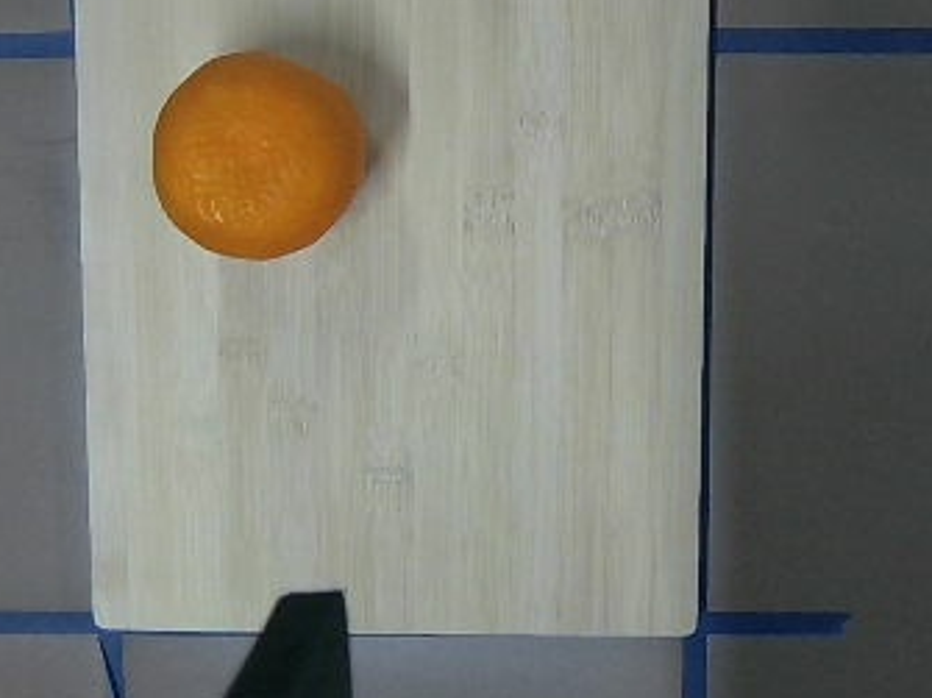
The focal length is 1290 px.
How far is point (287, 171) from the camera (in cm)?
43.3
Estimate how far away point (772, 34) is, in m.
0.50
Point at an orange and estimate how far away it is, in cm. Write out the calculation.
Pixel: (257, 151)
Endpoints: (154, 155), (368, 155)
Size in the image = 368 − 154 = 214 px
True size ≈ 7.1 cm
Depth = focal length × true size ÷ size in the image = 1290 × 7.1 ÷ 214 = 42.8 cm
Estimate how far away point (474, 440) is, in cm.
50.9
